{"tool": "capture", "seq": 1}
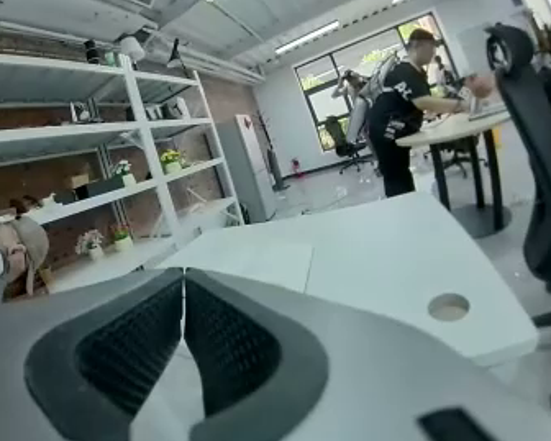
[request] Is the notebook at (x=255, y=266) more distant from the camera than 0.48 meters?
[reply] Yep
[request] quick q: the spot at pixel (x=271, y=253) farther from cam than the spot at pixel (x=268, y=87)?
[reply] Nope
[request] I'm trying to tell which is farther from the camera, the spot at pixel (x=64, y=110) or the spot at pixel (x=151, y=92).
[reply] The spot at pixel (x=151, y=92)
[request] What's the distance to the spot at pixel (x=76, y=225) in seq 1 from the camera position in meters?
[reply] 1.500 meters
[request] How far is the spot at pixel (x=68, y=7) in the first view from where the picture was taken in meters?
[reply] 0.967 meters
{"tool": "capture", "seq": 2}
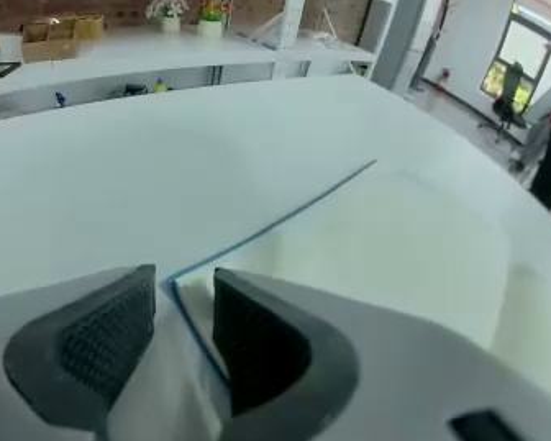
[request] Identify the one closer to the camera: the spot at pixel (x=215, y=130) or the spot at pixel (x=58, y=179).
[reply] The spot at pixel (x=58, y=179)
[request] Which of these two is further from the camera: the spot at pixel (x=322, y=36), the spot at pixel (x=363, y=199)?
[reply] The spot at pixel (x=322, y=36)
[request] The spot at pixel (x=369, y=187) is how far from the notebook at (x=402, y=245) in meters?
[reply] 0.057 meters
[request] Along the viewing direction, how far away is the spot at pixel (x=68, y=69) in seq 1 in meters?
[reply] 0.898 meters
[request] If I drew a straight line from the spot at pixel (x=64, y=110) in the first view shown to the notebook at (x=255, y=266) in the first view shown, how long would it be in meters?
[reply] 1.970 meters
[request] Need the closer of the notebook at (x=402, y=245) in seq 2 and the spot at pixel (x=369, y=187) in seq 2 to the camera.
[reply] The notebook at (x=402, y=245) in seq 2
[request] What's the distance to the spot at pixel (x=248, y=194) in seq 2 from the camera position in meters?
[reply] 0.172 meters
